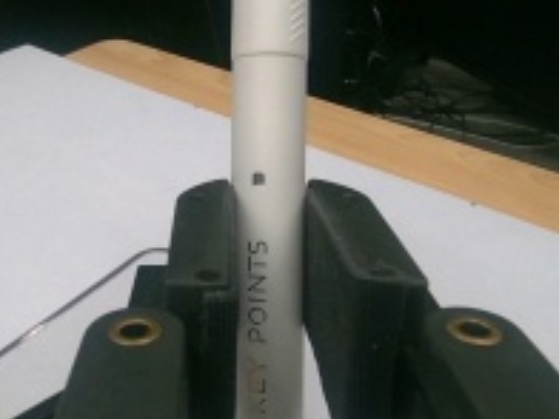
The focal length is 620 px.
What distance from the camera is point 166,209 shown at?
34.4 cm

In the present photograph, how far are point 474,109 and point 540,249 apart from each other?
1.76 metres

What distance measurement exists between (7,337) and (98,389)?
22.7cm

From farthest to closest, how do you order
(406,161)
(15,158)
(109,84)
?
1. (109,84)
2. (406,161)
3. (15,158)

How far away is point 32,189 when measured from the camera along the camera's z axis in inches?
13.85

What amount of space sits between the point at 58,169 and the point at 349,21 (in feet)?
4.72

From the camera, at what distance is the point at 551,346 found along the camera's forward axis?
275 millimetres

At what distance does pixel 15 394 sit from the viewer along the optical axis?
234 millimetres

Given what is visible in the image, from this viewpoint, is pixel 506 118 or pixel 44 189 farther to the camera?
pixel 506 118

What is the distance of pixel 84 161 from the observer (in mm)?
381

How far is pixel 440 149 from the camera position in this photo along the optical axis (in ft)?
1.45

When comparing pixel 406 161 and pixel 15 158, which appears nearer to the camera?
pixel 15 158

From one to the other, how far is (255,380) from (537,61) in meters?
1.79

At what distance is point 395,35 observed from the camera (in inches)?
78.22

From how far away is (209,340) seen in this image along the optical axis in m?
0.07

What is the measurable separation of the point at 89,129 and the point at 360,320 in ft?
1.23

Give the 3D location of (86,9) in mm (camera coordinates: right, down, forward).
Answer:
(-356, -369, 1102)

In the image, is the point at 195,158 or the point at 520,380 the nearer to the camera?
the point at 520,380

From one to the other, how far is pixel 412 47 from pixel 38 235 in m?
1.90

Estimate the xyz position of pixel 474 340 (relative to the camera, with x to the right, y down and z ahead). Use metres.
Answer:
(0.021, 0.014, 0.070)

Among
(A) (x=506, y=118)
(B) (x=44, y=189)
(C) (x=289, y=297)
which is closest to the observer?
(C) (x=289, y=297)

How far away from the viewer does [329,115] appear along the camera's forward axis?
0.48 metres

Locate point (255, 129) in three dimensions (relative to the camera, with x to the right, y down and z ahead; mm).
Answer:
(-4, -13, 102)
